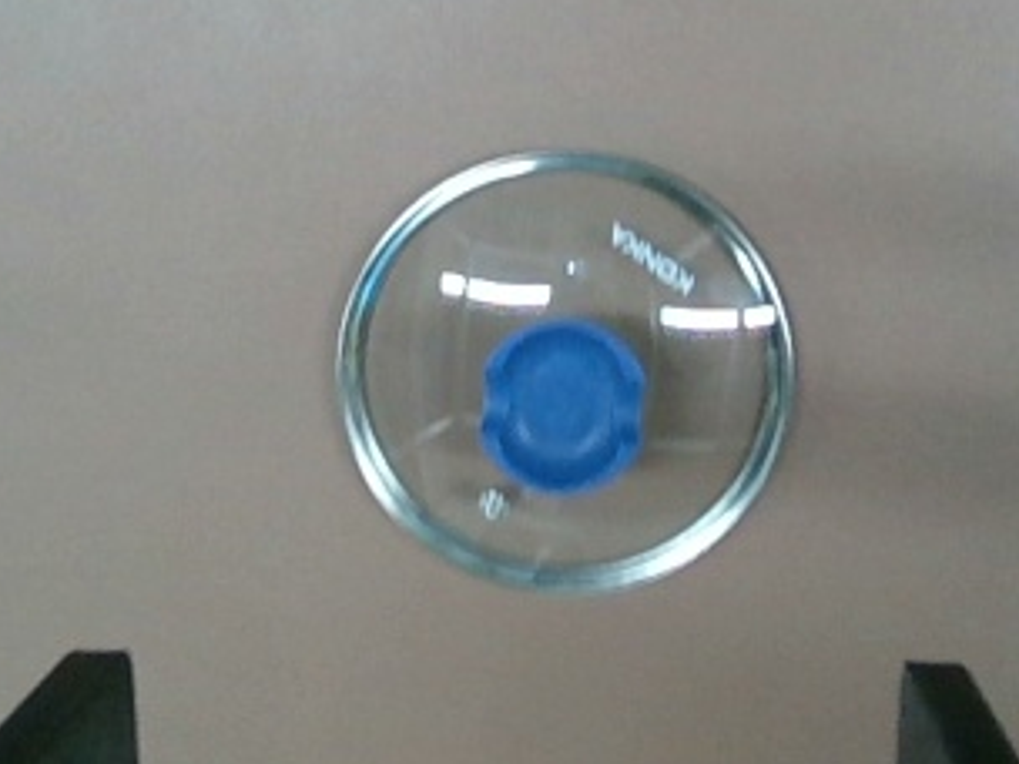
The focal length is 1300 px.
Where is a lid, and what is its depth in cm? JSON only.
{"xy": [564, 346], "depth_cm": 44.4}
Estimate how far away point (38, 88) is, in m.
0.483
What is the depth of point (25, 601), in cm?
51.4
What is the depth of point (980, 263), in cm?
49.3
